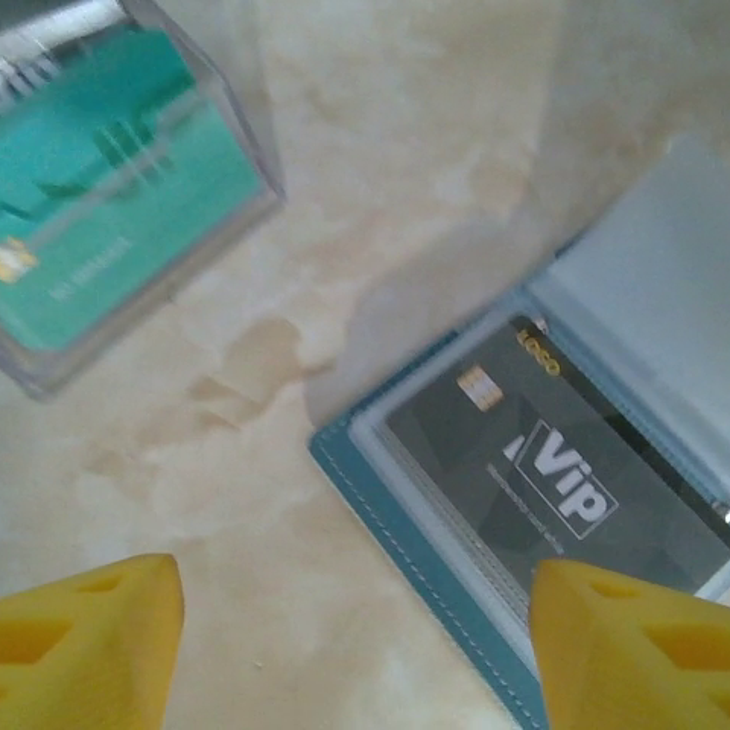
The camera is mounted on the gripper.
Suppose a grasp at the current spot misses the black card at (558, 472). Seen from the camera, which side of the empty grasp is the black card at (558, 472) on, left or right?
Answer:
Right
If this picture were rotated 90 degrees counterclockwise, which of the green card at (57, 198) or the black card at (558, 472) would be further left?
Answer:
The green card
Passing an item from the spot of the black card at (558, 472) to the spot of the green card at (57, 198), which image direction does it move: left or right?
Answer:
Left
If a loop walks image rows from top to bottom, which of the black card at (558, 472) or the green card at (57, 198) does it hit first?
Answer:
The green card
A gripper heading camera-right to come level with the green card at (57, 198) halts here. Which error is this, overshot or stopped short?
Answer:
Overshot
